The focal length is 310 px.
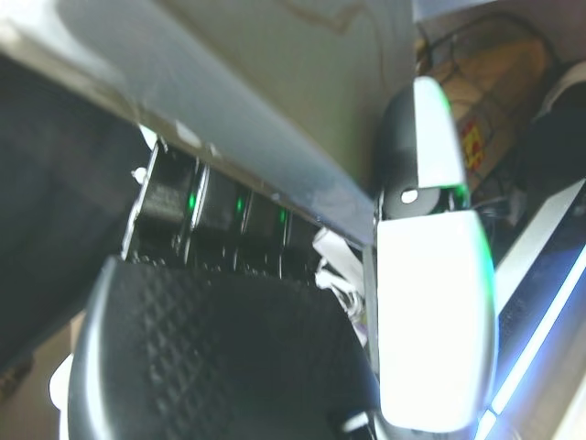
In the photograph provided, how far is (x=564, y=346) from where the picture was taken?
0.458 metres

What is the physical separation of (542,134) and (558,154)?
0.216ft

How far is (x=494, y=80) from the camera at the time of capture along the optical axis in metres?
0.650

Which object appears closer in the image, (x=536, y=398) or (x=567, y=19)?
(x=536, y=398)

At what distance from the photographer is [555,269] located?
538 millimetres

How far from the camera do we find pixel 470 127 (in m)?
0.632

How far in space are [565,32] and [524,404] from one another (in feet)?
2.508

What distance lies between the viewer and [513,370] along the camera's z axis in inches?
18.65

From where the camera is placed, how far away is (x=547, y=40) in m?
0.664

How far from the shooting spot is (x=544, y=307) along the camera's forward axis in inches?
19.92

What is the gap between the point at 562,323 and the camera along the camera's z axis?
478 millimetres

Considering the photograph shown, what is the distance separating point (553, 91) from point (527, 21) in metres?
0.173

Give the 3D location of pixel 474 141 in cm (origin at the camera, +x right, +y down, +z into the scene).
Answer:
(37.3, -21.8, 65.0)

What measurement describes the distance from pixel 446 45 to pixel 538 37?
0.255m

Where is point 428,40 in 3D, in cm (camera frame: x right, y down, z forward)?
(40.0, -63.6, 94.2)

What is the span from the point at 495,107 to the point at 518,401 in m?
0.585

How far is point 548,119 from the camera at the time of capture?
63.8 cm

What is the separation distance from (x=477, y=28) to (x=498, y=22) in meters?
0.059

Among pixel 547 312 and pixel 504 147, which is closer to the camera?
pixel 547 312

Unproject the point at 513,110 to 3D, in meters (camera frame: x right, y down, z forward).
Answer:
(0.480, -0.300, 0.677)
